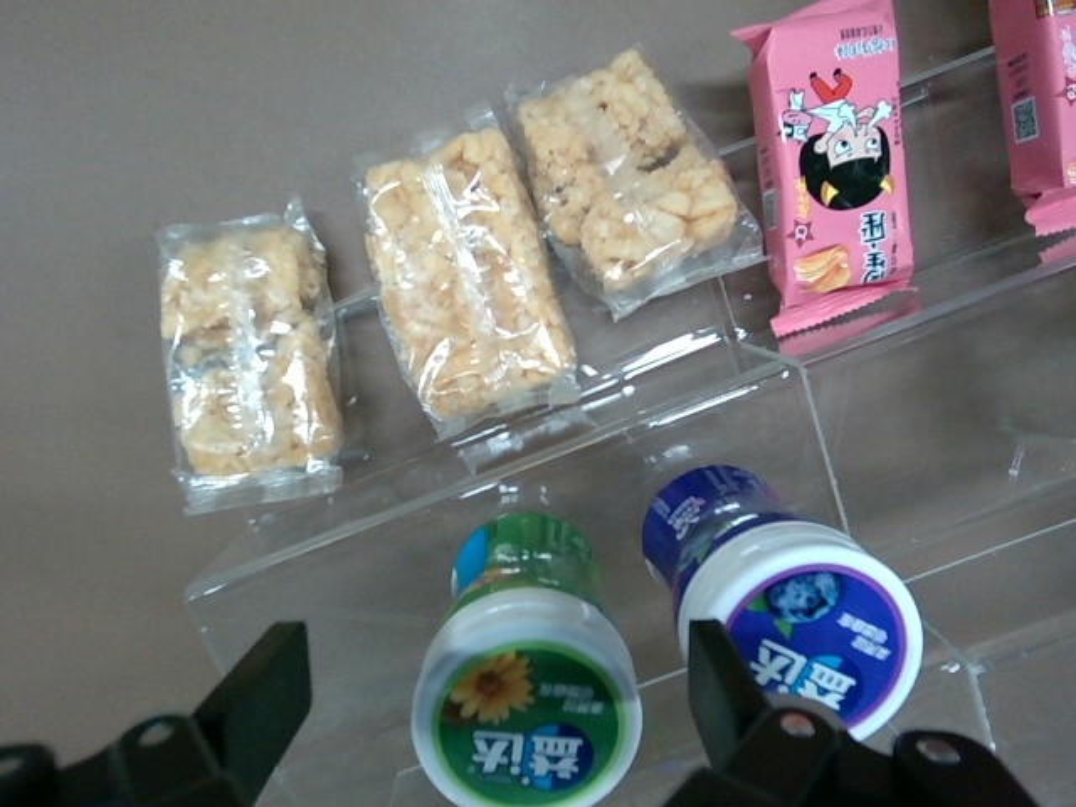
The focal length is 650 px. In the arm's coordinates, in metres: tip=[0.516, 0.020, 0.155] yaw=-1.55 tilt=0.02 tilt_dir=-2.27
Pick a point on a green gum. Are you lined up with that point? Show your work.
Green gum: pixel (527, 666)
Going straight down, the gripper lands at: (504, 626)
Error right in the image ≈ 0.005 m
Error up in the image ≈ -0.006 m
Image right, in the arm's axes = (cos(yaw), sin(yaw)) = (cos(-1.55), sin(-1.55)) = (0.021, -1.000)
Image up, in the arm's axes = (-sin(yaw), cos(yaw)) = (1.000, 0.021)
Move = error right × image right + error up × image up = 0.005 × (0.021, -1.000) + (-0.006) × (1.000, 0.021) = (-0.006, -0.005) m
Target = tip + move = (0.516, 0.020) + (-0.006, -0.005) = (0.510, 0.015) m
Distance to move = √((-0.006)² + (-0.005)²) = 0.008 m
Lined up (within 0.02 m)? 0.008 < 0.02, so yes
